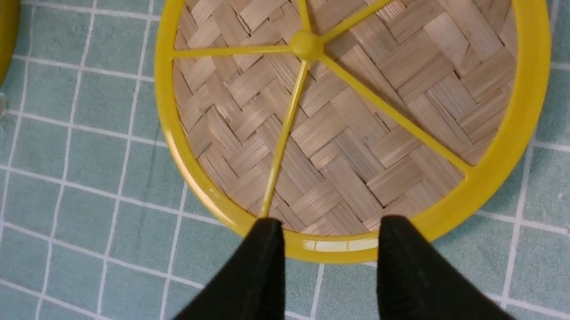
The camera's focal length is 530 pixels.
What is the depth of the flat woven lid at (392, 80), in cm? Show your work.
Actual size ≈ 22.1 cm
Opposite edges: (156, 80), (548, 80)
Apparent size = 548 − 156 = 392 px
Distance from the camera = focal length × actual size / apparent size = 530 × 22.1 / 392 = 29.9 cm
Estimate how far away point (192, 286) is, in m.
0.327
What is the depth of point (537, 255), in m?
0.263
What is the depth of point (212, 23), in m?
0.310
